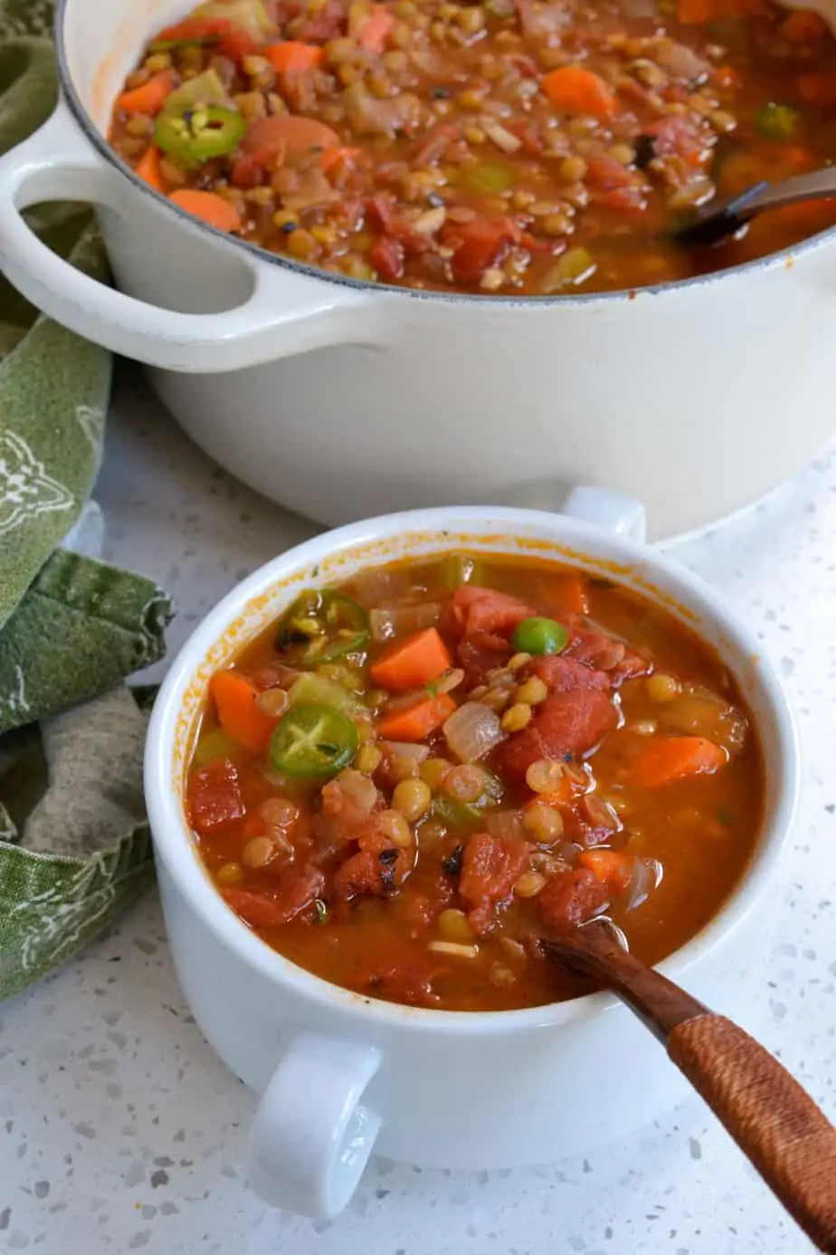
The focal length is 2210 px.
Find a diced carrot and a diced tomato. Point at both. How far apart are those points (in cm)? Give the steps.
Diced carrot: pixel (674, 761), depth ≈ 42.4 cm
Diced tomato: pixel (559, 731), depth ≈ 42.4 cm
Gap across the image ≈ 2.3 cm
Depth gap = 42.4 - 42.4 = 0.0 cm
Distance = √(gap across the image² + depth gap²) = √(2.3² + 0.0²) = 2.3 cm
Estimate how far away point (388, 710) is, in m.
0.435
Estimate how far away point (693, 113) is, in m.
0.554
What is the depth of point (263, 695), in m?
0.434
